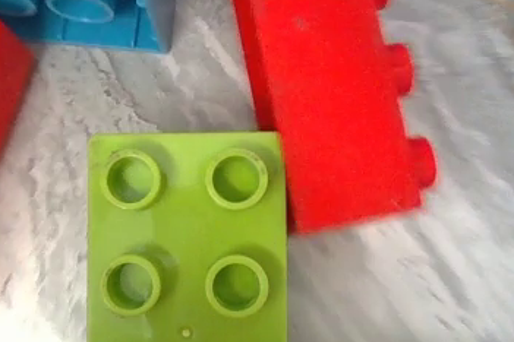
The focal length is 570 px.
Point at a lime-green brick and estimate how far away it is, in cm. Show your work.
Location: (188, 222)
Edges: (88, 336), (286, 336)
Apparent size = 286 - 88 = 198 px
True size ≈ 3.1 cm
Depth = focal length * true size / apparent size = 570 * 3.1 / 198 = 8.9 cm
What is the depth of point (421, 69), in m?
0.118
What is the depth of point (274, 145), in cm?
8.8
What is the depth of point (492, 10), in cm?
11.8
